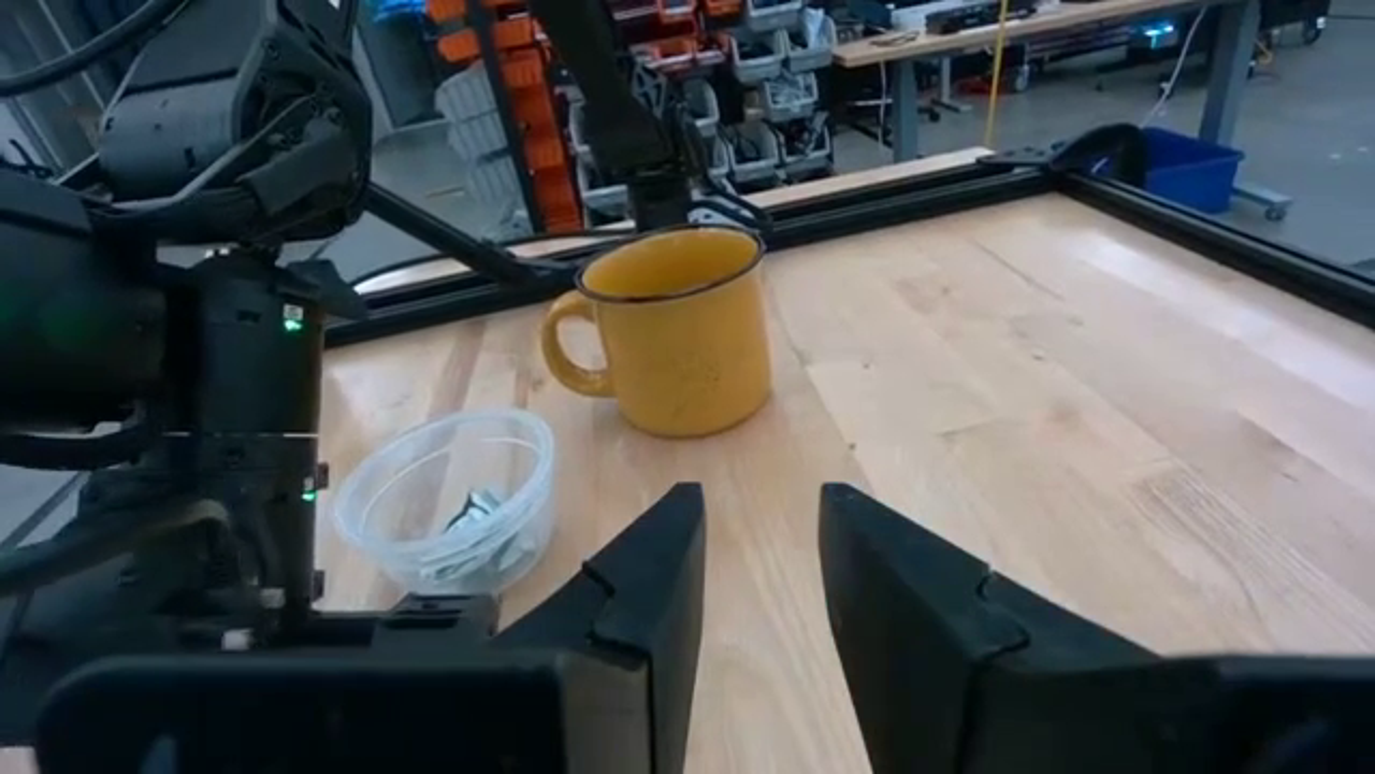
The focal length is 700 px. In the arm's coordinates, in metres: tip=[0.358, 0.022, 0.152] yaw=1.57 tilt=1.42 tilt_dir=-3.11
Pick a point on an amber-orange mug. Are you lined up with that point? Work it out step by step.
Amber-orange mug: pixel (671, 321)
Spot straight below the gripper: below the image
Error right in the image ~ -0.037 m
Error up in the image ~ 0.251 m
Image right, in the arm's axes = (cos(yaw), sin(yaw)) = (cos(1.57), sin(1.57)) = (0.001, 1.000)
Image up, in the arm's axes = (-sin(yaw), cos(yaw)) = (-1.000, 0.001)
Move = error right * image right + error up * image up = -0.037 * (0.001, 1.000) + 0.251 * (-1.000, 0.001) = (-0.251, -0.037) m
Goal = tip + move = (0.358, 0.022) + (-0.251, -0.037) = (0.107, -0.015) m
Length of the move = sqrt((-0.251)**2 + (-0.037)**2) = 0.254 m
Lined up (within 0.02 m)? 0.254 >= 0.02, so no
